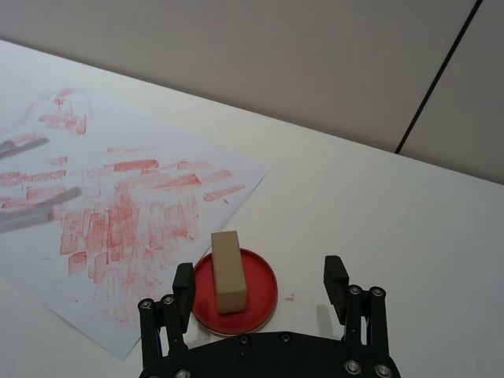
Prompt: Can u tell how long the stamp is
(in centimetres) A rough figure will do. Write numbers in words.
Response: five centimetres

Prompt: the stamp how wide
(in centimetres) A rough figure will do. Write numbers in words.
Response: two centimetres

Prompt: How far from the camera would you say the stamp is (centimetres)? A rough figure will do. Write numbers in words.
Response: twenty centimetres

